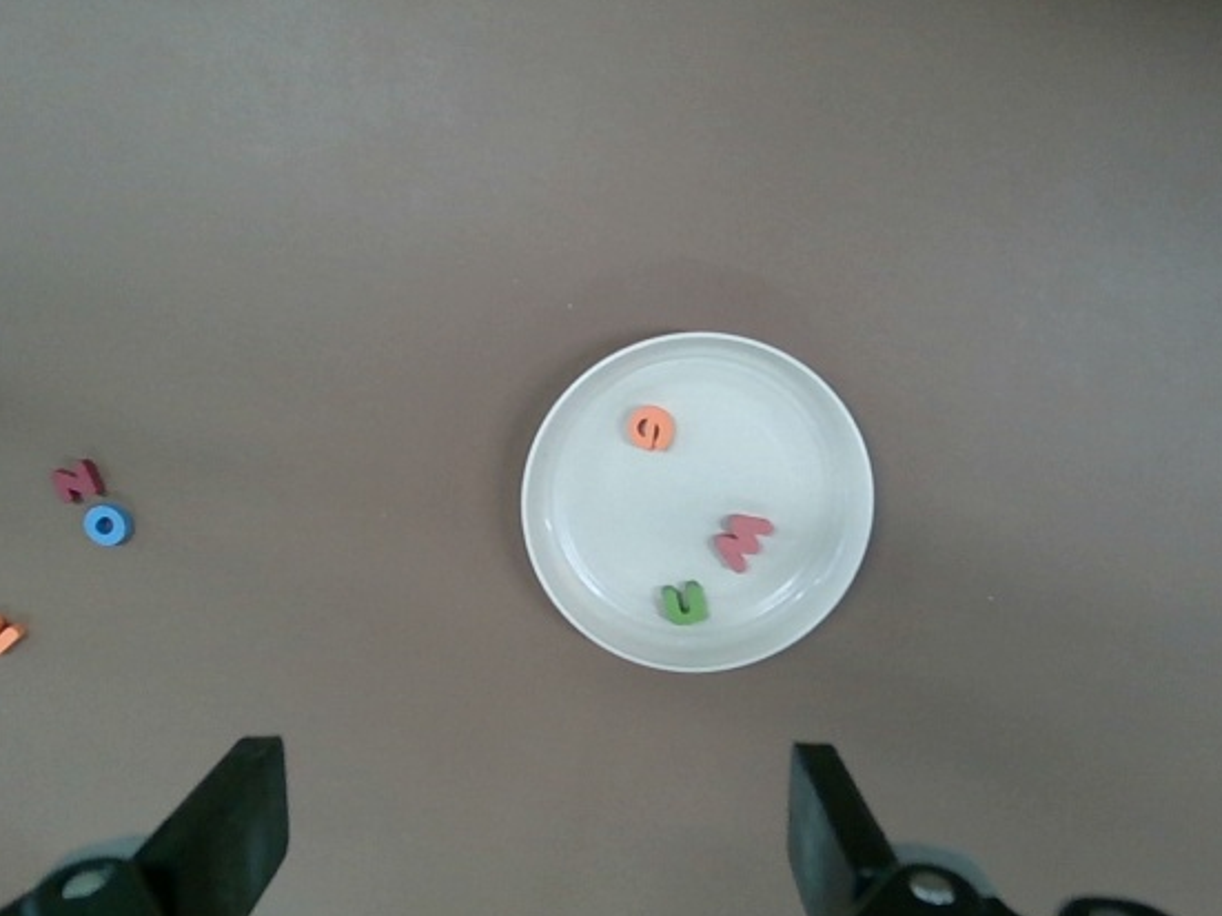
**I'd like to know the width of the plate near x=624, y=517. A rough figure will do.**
20 centimeters

